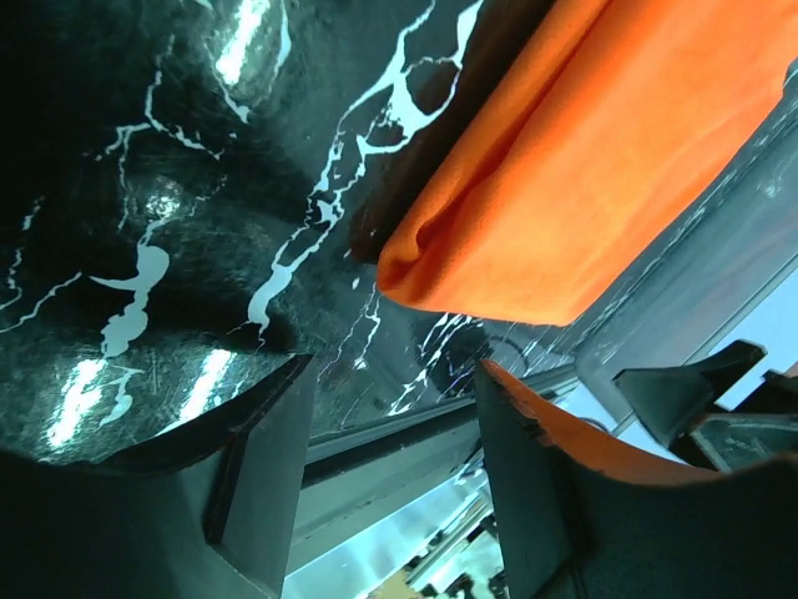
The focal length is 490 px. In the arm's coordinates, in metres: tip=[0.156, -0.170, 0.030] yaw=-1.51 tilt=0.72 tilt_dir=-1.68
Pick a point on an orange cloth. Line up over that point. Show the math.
Orange cloth: at (627, 102)
Where the gripper would land: (350, 319)
Gap right in the image ≈ 0.087 m
Gap up in the image ≈ 0.053 m
Image right, in the arm's axes = (cos(yaw), sin(yaw)) = (cos(-1.51), sin(-1.51)) = (0.061, -0.998)
Image up, in the arm's axes = (-sin(yaw), cos(yaw)) = (0.998, 0.061)
Move = gap right * image right + gap up * image up = 0.087 * (0.061, -0.998) + 0.053 * (0.998, 0.061) = (0.058, -0.084) m
Goal = tip + move = (0.156, -0.170) + (0.058, -0.084) = (0.214, -0.254) m
Length of the move = sqrt(0.058^2 + (-0.084)^2) = 0.102 m
Lined up to begin with (within 0.02 m)? 0.102 >= 0.02, so no
